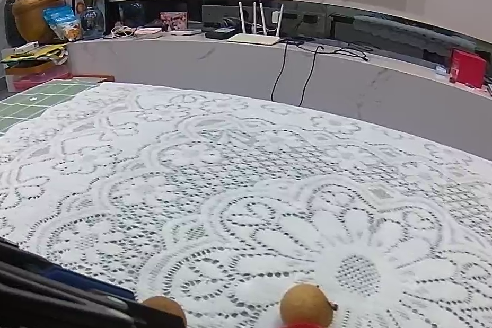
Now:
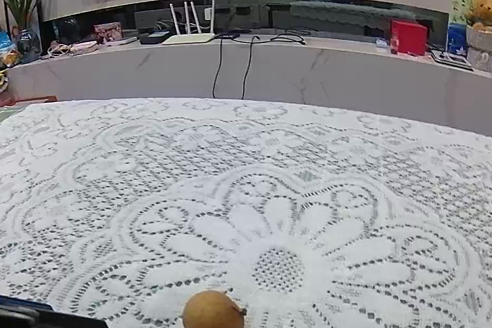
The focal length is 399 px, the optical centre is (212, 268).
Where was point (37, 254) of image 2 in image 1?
[127, 228]
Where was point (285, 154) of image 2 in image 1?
[361, 170]
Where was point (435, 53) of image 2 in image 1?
[491, 87]
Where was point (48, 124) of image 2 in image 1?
[126, 104]
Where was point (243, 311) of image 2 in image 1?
[334, 306]
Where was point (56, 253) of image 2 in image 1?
[148, 229]
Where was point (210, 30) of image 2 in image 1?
[275, 34]
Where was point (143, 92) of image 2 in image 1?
[203, 85]
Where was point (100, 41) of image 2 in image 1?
[165, 29]
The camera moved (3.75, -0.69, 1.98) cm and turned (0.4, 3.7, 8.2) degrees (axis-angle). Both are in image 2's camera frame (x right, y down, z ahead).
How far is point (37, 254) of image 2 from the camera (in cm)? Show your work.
In image 1: (127, 228)
Lens distortion: too large to triangulate
Estimated depth ≈ 25.1 cm
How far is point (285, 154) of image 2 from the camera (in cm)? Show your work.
In image 1: (361, 170)
Lens distortion: too large to triangulate
Estimated depth ≈ 33.0 cm
